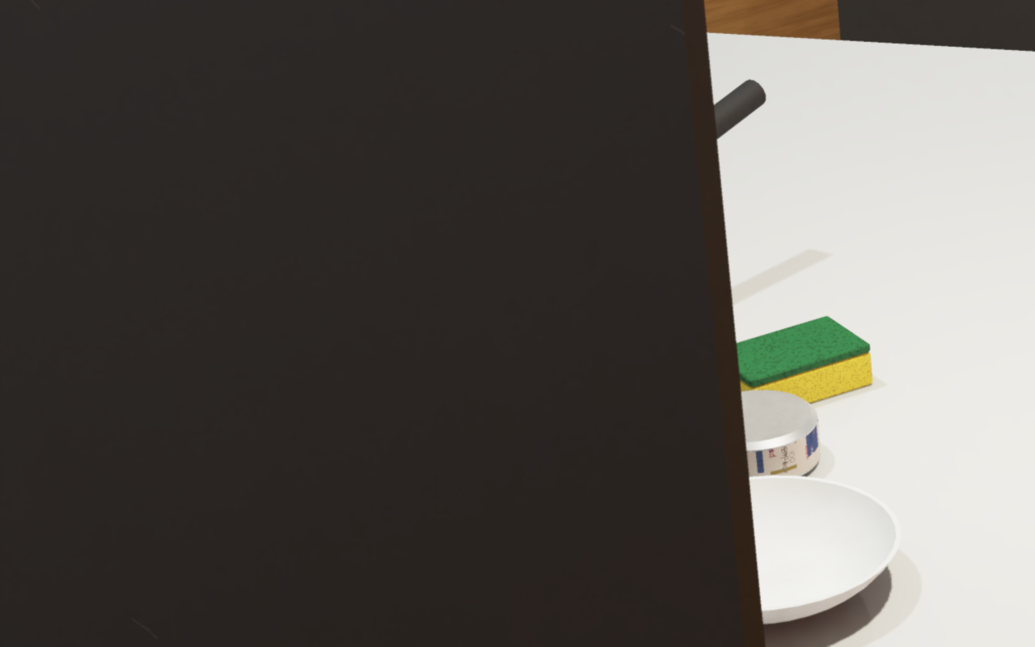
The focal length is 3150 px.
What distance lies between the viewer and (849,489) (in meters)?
1.974

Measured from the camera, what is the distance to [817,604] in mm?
1855

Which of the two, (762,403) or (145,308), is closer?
(145,308)

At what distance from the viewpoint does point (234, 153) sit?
134.6 centimetres

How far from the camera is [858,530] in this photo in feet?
6.419

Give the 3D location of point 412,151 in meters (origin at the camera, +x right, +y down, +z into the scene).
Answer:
(-0.043, -0.071, 1.302)

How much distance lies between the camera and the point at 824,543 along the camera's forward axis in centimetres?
196.6

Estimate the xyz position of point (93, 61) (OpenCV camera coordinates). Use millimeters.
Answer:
(-183, -113, 1360)

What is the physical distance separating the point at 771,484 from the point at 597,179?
762mm

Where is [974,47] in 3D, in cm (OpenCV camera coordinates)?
(55.5, -33.5, 382.8)

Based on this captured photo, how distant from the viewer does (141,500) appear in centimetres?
145.7

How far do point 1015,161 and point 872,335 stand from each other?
1.092ft

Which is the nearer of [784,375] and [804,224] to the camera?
[784,375]

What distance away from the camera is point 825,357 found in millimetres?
2156

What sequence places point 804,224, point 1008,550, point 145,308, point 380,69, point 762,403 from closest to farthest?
point 380,69 → point 145,308 → point 1008,550 → point 762,403 → point 804,224

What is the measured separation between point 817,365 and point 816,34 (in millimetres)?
3337

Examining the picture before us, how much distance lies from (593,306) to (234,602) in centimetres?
26.7

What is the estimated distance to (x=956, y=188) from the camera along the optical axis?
248.3cm

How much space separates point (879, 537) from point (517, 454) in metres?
0.637

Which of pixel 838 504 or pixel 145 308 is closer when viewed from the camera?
pixel 145 308

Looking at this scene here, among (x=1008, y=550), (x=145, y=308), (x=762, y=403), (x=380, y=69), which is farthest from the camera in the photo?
(x=762, y=403)

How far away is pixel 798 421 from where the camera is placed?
206.2cm

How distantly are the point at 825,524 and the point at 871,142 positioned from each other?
2.236ft
